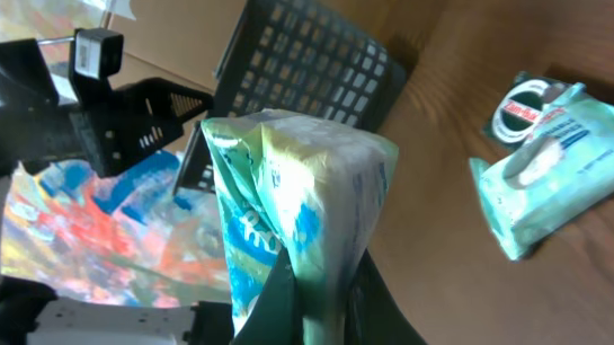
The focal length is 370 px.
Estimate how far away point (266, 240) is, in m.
0.102
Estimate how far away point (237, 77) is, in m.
0.544
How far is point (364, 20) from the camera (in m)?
0.892
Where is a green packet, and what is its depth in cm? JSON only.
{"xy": [593, 148], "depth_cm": 21.9}
